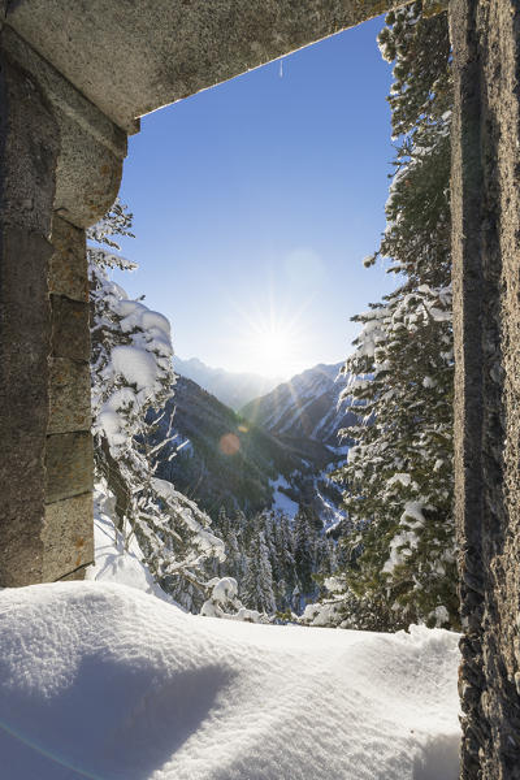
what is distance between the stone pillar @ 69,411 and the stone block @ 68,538 0.62 metres
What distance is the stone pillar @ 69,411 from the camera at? 2.42 metres
